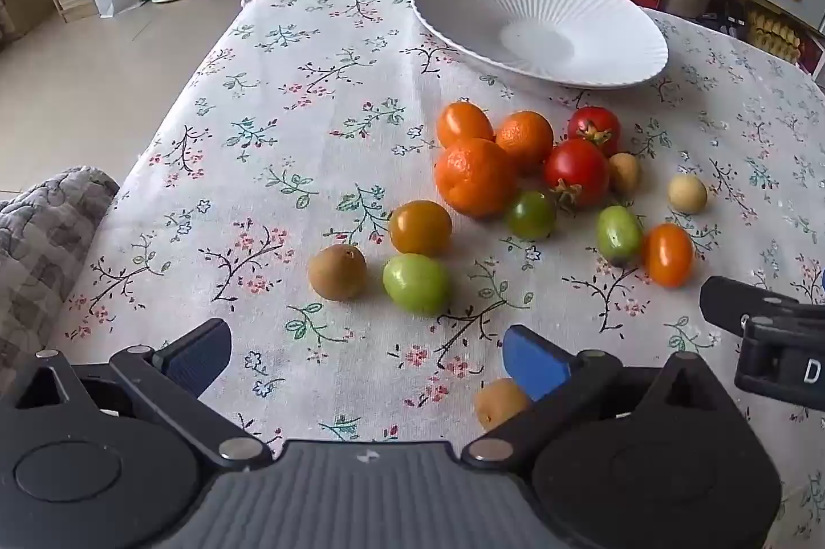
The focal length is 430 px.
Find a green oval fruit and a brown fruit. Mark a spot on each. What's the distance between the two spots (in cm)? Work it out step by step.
Green oval fruit: pixel (415, 281), depth ≈ 18.6 cm
Brown fruit: pixel (337, 271), depth ≈ 19.3 cm
Gap across the image ≈ 3.5 cm
Depth gap = 19.3 - 18.6 = 0.7 cm
Straight-line distance = √(gap across the image² + depth gap²) = √(3.5² + 0.7²) = 3.6 cm
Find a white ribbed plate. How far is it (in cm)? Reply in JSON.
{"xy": [533, 19], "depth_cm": 32.2}
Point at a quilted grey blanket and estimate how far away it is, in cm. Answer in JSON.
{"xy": [4, 263], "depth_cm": 18.3}
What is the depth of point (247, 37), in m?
0.351
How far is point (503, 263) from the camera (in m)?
0.210
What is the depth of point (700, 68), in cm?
30.3
